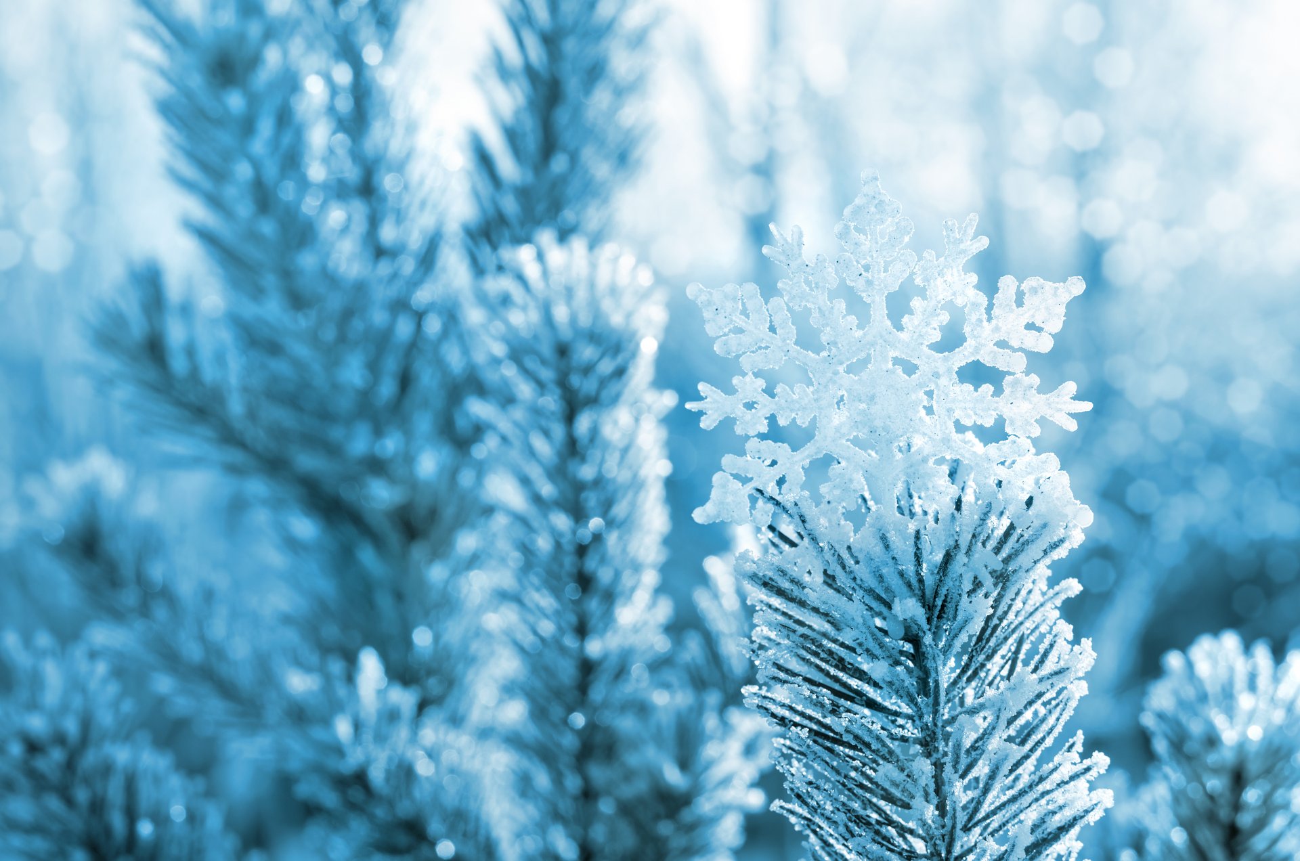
Q: How much distance separates the camera from point <825, 546>?
A: 22.2 cm
Q: camera to the snowflake at pixel <881, 376> distance pls
A: 22.8 cm
Q: what is distance of point <535, 500> to the camera
A: 31.8 cm
Q: How far away from the viewer does point <1246, 704> sit?
A: 27.7 cm
Q: If I'm looking through this camera, how far away is point <567, 376>?
A: 31.1 cm
